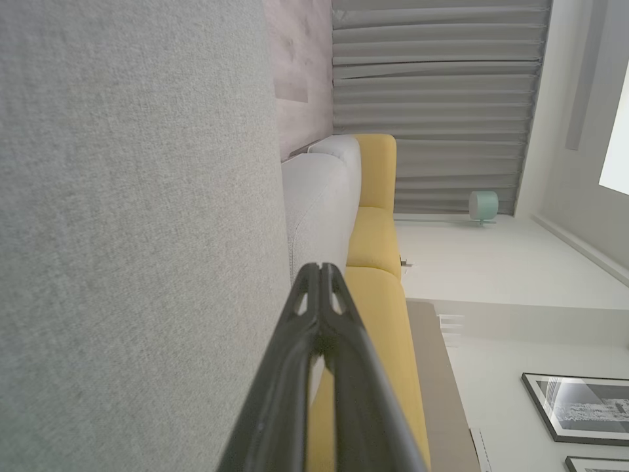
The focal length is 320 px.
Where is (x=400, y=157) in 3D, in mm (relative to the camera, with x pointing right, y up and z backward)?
(964, 885, -3600)

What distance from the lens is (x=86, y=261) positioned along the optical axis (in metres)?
0.130

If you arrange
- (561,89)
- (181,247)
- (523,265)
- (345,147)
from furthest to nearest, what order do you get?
(561,89) > (523,265) > (345,147) > (181,247)

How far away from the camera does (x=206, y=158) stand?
0.219 metres

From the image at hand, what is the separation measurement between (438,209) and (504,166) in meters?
0.816

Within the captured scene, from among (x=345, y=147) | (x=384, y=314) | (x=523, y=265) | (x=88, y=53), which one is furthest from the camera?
(x=523, y=265)

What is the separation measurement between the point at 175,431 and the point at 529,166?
4.066 m

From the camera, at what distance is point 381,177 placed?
2826 millimetres

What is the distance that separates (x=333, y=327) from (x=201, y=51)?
0.721ft

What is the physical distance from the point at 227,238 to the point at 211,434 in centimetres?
14.4

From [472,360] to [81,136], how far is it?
2145 millimetres

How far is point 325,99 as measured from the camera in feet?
9.686

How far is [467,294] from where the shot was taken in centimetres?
203.7

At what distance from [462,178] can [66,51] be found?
12.824 feet

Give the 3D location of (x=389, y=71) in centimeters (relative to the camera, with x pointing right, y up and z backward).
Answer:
(77.2, 169.2, -332.3)

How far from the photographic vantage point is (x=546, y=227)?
124.95 inches

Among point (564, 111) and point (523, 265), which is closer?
point (523, 265)

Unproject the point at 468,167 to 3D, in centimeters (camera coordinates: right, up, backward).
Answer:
(170.4, 75.8, -352.0)

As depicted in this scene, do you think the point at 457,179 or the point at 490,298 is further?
the point at 457,179

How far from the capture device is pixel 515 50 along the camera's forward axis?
3078 millimetres

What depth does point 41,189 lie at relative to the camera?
113mm

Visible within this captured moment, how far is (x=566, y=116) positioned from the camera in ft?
10.191

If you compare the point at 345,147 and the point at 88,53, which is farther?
the point at 345,147
